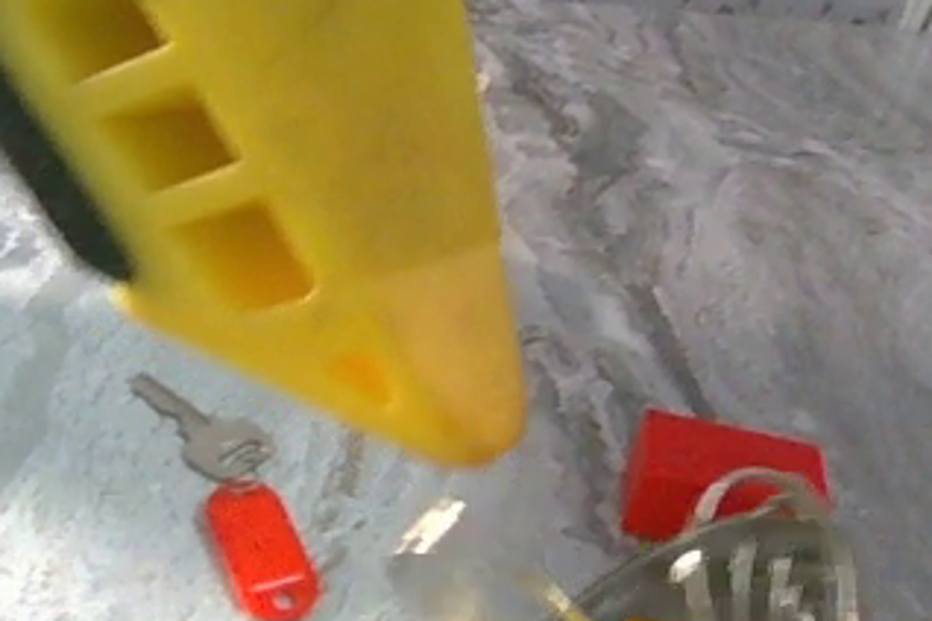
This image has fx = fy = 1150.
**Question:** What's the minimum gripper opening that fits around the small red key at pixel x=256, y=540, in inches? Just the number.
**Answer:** 0.8

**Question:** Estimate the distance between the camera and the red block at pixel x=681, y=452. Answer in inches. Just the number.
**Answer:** 14.0

